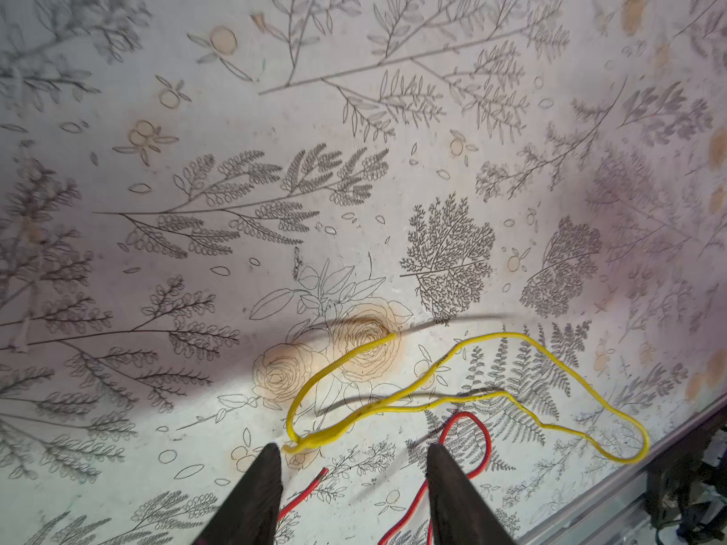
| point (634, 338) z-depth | 24 cm |
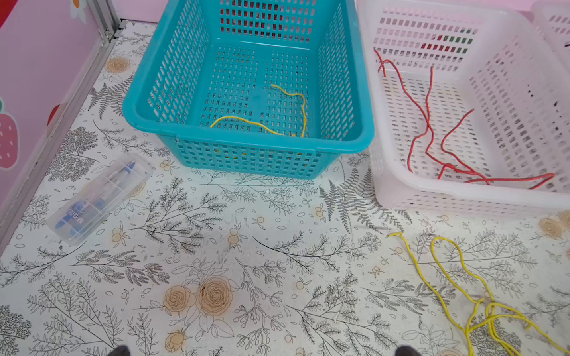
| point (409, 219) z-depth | 37 cm |
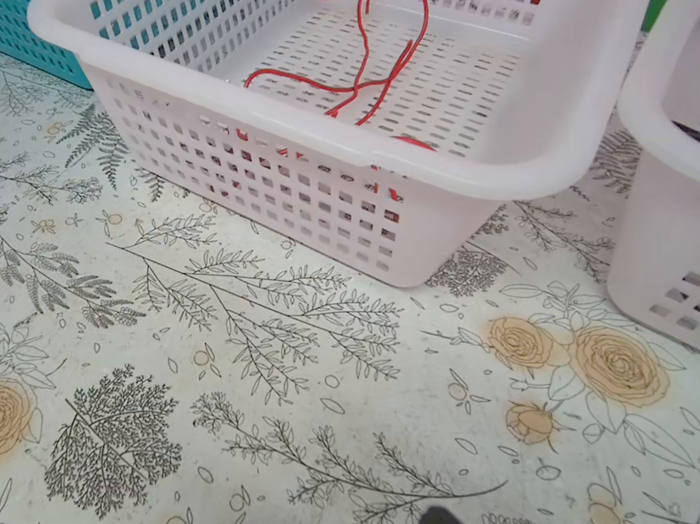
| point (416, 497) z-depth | 22 cm |
